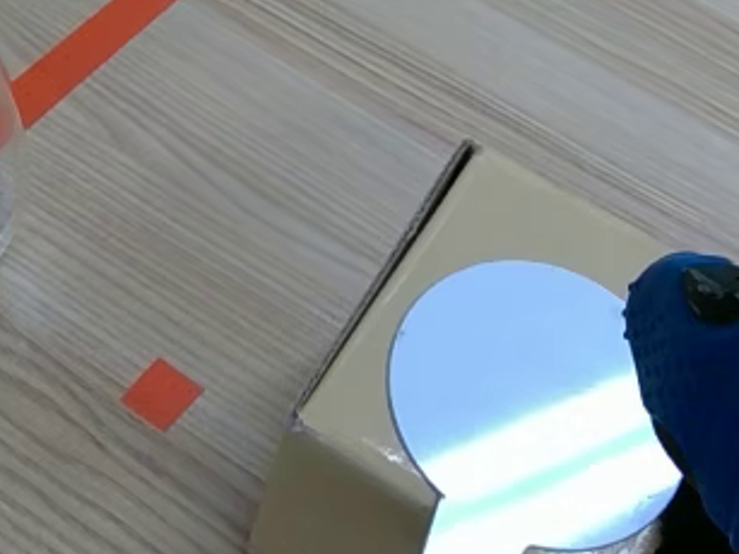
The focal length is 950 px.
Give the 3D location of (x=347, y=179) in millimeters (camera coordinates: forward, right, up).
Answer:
(364, -9, 38)

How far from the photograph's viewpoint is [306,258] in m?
0.342

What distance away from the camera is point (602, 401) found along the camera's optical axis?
0.213m

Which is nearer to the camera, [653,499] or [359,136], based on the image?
[653,499]

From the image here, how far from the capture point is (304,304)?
0.332 metres

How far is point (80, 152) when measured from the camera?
0.347 metres

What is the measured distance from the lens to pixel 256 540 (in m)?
0.272

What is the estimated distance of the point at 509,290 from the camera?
22.4 cm

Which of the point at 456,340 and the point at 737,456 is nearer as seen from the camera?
the point at 737,456

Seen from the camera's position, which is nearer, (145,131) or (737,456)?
(737,456)

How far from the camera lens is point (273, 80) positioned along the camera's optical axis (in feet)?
1.256

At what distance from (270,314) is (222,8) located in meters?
0.149

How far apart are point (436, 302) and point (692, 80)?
264 mm

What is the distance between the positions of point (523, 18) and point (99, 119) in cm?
19.7

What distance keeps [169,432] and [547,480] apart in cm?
14.1

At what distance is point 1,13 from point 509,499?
296mm

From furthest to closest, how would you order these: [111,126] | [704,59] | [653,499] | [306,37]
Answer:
[704,59] → [306,37] → [111,126] → [653,499]

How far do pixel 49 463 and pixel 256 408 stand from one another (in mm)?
67

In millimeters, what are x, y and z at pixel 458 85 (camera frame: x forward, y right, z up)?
(400, 37, 81)

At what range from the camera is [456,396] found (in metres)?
0.208

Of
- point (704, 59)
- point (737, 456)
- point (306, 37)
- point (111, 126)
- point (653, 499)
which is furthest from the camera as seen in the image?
point (704, 59)

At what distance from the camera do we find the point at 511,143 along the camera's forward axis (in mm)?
389

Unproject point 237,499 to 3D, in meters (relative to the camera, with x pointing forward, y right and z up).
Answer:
(0.292, -0.041, -0.069)
